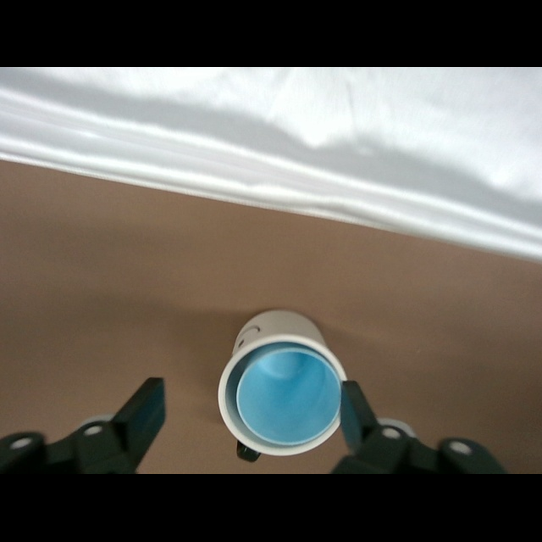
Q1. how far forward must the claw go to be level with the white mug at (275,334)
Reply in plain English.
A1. The gripper's remaining advance to be level with the white mug at (275,334) is 2.9 inches.

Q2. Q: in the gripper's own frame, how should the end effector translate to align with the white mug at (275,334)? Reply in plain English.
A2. You point straight at the white mug at (275,334) after moving 0.5 inches right and 0.5 inches up.

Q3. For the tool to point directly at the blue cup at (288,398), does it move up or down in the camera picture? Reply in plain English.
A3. To be aimed dead at the blue cup at (288,398), I should move in my camera view down.

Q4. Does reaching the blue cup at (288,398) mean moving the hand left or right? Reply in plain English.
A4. To reach the blue cup at (288,398), the hand has to go right.

